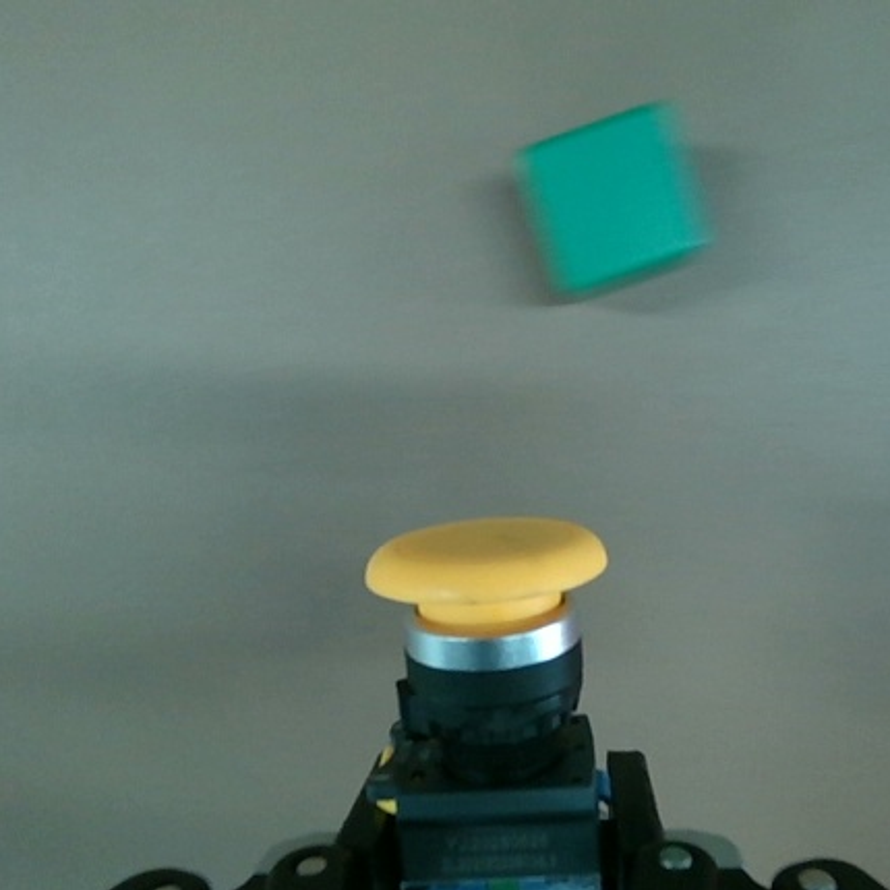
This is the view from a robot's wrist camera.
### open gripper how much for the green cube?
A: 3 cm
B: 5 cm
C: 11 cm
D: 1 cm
B

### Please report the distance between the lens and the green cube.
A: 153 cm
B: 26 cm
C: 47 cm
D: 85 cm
B

